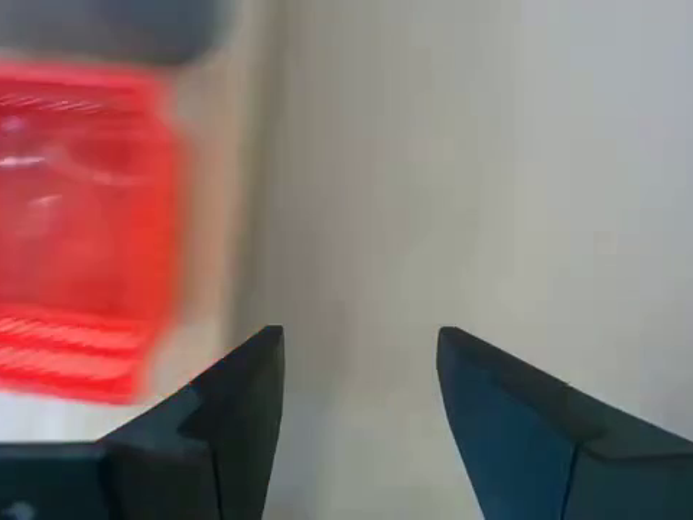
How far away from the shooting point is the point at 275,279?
0.856ft

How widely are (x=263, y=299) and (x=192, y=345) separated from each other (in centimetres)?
5.0

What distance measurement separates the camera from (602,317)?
25.9 centimetres

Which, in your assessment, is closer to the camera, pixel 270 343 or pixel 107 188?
pixel 270 343

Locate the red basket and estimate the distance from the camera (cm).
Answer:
(6, 230), 22.6 cm

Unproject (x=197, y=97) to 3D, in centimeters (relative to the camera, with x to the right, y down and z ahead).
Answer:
(-7.0, -7.6, 21.6)

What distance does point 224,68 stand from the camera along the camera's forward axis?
0.701 feet

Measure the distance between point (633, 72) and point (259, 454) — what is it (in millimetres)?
264

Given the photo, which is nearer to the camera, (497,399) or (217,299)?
(497,399)

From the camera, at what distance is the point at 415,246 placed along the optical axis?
0.26 m

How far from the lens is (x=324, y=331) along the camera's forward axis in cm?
26.3

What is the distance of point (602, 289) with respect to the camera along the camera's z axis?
0.843 feet

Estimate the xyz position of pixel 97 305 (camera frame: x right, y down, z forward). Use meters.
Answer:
(-0.127, 0.023, 0.229)

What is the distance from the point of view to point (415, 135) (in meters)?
0.25

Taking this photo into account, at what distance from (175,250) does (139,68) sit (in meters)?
0.09

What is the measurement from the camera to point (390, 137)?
0.825 ft

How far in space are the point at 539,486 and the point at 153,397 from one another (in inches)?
8.39

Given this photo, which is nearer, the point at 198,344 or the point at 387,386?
the point at 198,344
